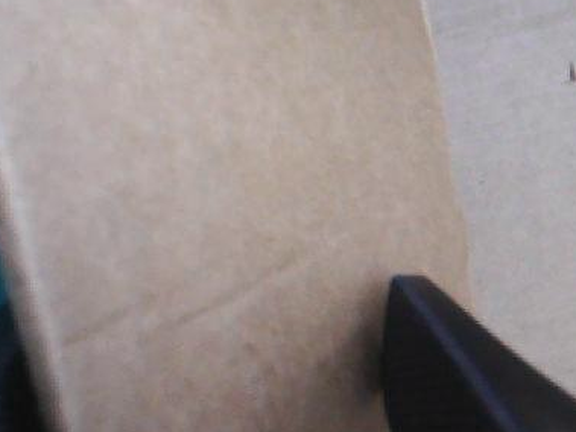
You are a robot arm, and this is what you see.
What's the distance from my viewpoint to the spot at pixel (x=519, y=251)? 18.5 centimeters
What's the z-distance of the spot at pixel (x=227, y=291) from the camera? 9.5 centimeters
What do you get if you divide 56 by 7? 8
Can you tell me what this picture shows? It is a blurry close-up of a plain brown surface that looks like cardboard, with a paler surface to the right and a dark object at the lower right.
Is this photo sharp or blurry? Rather blurry
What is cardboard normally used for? Making boxes and packaging
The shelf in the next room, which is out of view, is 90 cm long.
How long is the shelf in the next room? The shelf in the next room is 90 cm long.
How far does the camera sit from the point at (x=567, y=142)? 18.0 centimeters
